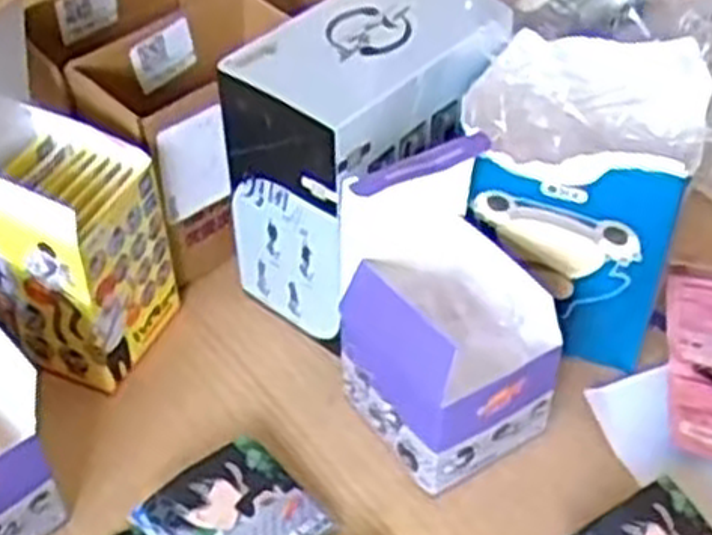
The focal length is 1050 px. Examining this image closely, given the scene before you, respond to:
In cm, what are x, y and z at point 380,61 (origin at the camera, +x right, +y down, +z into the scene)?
(1.5, -12.4, 63.3)

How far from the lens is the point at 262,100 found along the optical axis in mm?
615

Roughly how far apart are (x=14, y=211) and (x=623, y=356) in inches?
15.77

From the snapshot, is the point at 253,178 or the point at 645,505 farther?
the point at 253,178

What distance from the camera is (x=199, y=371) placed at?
28.25 inches

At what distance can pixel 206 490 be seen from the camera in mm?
623

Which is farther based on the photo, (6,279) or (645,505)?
(6,279)

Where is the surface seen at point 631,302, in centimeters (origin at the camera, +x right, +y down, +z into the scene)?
(17.7, 2.2, 66.7)

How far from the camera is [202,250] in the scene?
760 millimetres

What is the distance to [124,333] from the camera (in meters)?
0.69

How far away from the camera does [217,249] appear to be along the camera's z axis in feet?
2.49

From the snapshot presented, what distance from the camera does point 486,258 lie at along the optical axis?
2.077 ft

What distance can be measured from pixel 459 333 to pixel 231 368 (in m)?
0.17

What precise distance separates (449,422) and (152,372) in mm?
231

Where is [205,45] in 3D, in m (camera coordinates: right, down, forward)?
(-0.115, -0.169, 0.808)

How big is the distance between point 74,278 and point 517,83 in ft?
0.95

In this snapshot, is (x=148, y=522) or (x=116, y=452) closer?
(x=148, y=522)

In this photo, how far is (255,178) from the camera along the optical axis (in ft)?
2.20

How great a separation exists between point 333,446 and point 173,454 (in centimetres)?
10.1

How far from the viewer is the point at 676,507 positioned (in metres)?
0.59

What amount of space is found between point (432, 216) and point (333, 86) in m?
0.10
